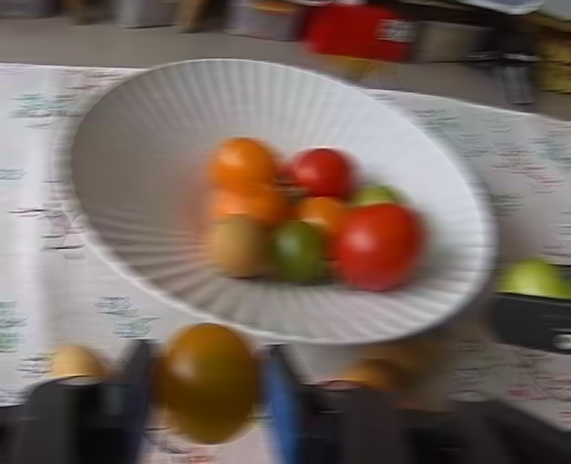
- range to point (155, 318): 25.7 cm
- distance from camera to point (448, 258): 27.8 cm
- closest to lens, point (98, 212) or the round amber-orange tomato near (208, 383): The round amber-orange tomato near (208, 383)
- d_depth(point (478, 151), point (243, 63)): 8.4 cm
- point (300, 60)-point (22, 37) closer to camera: Point (22, 37)
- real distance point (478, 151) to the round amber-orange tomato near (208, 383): 35.5 cm
